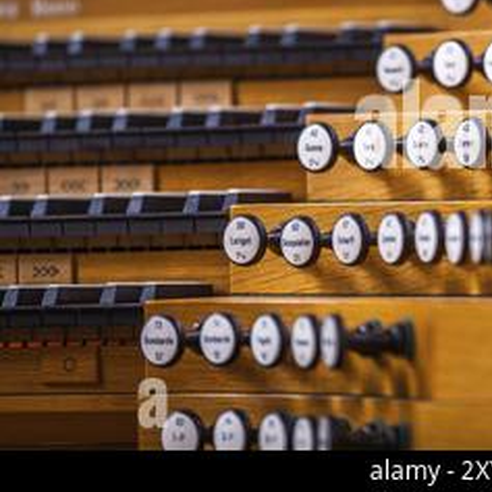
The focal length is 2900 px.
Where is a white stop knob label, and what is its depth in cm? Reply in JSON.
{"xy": [219, 339], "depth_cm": 148.6}
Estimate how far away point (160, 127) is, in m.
1.718
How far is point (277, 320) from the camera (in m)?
1.465
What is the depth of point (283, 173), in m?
1.715
